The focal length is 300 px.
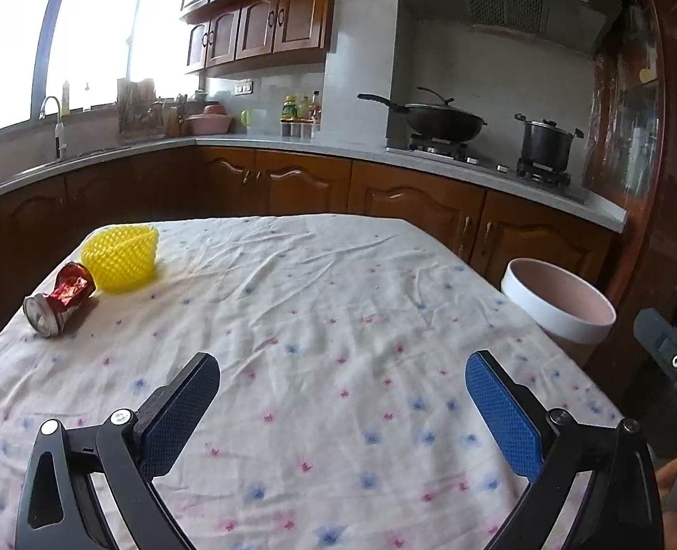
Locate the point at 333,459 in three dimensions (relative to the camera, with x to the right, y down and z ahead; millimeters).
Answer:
(-3, 121, 172)

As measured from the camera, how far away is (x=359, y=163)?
977 millimetres

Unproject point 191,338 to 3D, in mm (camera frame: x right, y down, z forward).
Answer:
(-140, 61, 259)

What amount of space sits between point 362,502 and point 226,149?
1431 millimetres

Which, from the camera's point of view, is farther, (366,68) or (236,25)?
(236,25)

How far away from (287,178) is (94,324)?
100.3 centimetres

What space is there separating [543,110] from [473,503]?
1488mm

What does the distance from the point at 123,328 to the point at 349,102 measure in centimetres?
129.0

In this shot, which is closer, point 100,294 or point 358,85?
point 100,294

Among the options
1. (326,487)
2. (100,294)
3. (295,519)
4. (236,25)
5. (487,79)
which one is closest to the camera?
(295,519)

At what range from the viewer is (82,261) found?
272 mm

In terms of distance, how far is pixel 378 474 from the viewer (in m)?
0.16

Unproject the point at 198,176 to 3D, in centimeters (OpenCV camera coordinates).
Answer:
(-73.3, -51.0, 139.6)

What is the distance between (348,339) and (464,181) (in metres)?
0.75

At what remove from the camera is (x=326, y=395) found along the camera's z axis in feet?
0.73

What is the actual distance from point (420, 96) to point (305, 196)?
0.75 meters

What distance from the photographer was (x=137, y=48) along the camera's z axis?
124.3 cm

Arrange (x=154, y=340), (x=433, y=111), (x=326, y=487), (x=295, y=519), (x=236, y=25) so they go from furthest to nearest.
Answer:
1. (x=236, y=25)
2. (x=433, y=111)
3. (x=154, y=340)
4. (x=326, y=487)
5. (x=295, y=519)

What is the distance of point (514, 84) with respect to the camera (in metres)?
1.00

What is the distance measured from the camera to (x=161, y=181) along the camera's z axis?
124.3 cm

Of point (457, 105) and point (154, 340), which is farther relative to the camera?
point (457, 105)

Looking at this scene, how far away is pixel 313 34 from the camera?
1.08 m

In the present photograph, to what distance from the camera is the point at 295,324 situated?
0.30m
